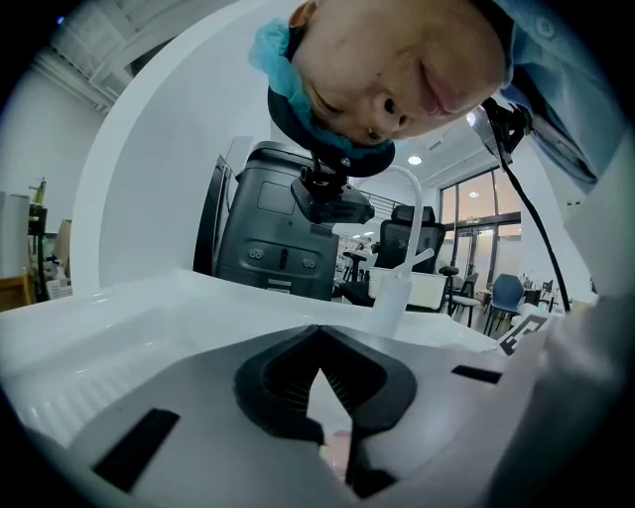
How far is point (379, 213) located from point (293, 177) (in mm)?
6402

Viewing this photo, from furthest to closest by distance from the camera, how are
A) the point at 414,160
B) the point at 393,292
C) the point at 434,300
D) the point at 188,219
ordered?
the point at 414,160, the point at 434,300, the point at 188,219, the point at 393,292

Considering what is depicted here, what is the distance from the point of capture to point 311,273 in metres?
0.66

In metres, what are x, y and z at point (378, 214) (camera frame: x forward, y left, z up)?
(6.179, -2.634, 1.681)

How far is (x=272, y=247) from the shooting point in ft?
1.97

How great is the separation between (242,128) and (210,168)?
2.12m

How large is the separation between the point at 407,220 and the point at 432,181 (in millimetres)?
6870

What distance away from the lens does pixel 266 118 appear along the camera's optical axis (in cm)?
215.6

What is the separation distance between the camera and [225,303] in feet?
0.75

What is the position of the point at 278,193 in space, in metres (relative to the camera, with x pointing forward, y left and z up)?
(0.596, 0.168, 0.250)

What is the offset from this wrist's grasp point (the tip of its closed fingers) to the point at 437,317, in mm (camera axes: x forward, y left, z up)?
(200, -299, -115)

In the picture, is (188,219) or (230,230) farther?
(230,230)

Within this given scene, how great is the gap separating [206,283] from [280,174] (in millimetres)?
528

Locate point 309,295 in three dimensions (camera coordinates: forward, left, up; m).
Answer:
(0.668, 0.042, -0.193)

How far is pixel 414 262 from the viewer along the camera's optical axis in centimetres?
23.2

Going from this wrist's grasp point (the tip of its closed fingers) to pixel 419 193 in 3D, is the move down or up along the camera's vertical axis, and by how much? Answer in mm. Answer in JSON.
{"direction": "up", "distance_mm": 163}

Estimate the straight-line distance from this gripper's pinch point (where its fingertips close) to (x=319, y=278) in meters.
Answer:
0.58

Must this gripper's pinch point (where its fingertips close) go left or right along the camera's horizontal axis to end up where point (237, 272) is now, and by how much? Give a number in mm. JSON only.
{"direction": "left", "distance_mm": 339}

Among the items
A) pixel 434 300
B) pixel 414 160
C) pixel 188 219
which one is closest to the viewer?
pixel 188 219

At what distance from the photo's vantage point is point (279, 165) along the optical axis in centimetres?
58.9

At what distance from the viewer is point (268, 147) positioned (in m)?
0.53

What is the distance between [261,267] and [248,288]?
0.32 metres

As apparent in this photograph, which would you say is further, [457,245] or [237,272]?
[457,245]

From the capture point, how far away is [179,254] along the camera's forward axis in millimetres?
260

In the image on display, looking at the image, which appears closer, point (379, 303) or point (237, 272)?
point (379, 303)

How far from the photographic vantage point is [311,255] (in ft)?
2.16

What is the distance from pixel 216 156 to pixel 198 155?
6.9 centimetres
